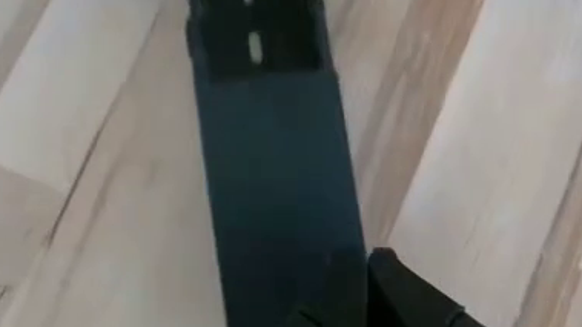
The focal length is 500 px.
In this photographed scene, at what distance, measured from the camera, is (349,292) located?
3.14 inches

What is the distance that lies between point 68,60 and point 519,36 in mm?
206

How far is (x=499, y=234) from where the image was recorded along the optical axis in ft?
0.717

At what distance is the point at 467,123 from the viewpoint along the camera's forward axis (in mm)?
227

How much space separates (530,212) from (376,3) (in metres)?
0.120

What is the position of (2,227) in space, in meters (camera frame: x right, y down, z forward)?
(-0.117, 0.026, 0.207)

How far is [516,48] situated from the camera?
0.771ft

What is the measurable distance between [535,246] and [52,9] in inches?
9.36

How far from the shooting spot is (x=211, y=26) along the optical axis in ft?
0.612

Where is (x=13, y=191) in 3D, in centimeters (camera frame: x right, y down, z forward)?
(-11.4, 1.2, 21.0)

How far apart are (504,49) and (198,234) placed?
0.541 ft

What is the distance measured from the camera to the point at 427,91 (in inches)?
8.99

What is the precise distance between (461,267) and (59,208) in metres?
0.173

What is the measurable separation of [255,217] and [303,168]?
0.024 m

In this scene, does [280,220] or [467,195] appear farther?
[467,195]

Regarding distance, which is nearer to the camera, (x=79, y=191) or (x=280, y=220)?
(x=280, y=220)

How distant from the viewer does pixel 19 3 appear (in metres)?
0.225

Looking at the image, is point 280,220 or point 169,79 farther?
point 169,79

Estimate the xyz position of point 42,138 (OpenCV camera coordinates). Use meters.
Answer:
(-0.103, -0.010, 0.215)

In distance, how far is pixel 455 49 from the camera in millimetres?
233

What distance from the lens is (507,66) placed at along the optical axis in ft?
0.765
